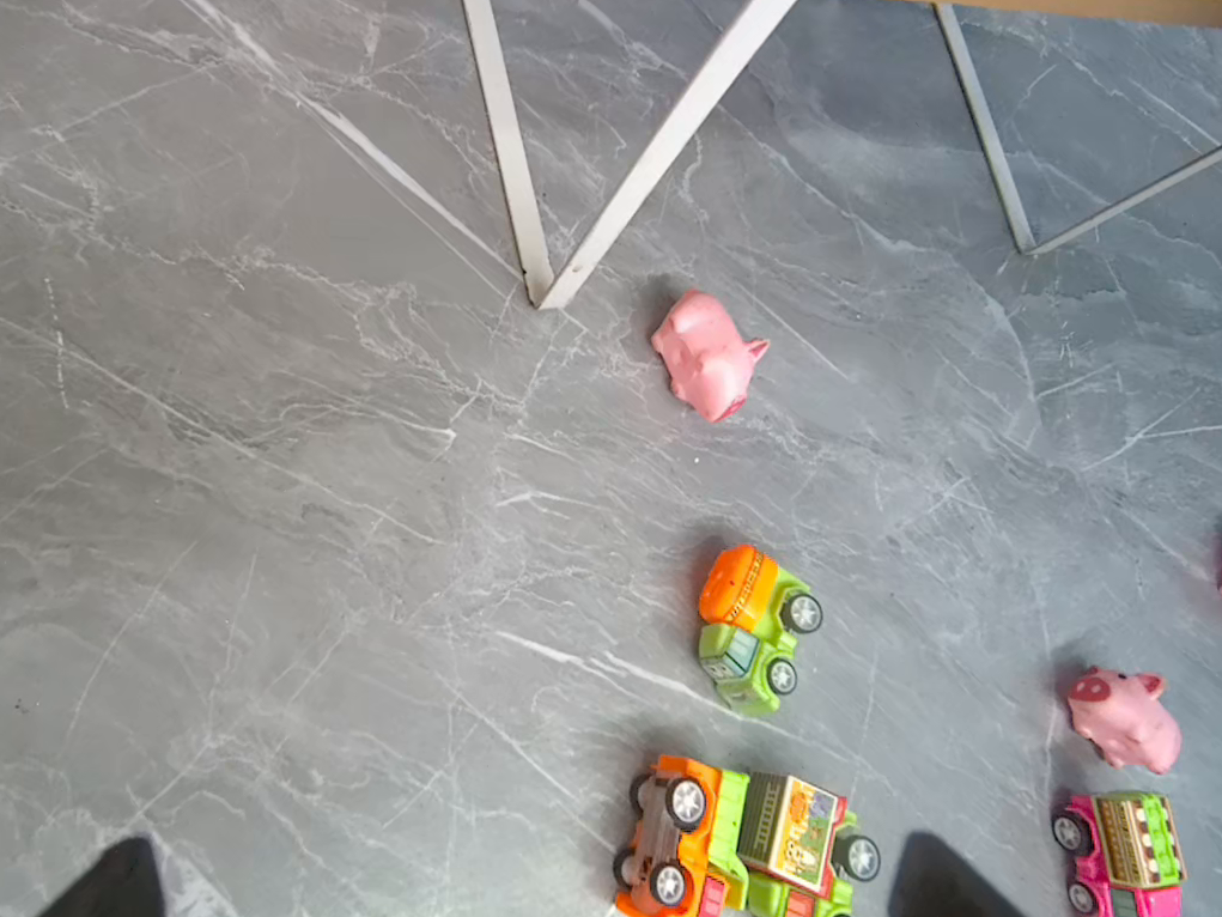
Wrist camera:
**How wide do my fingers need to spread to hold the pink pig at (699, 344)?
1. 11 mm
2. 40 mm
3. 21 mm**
2

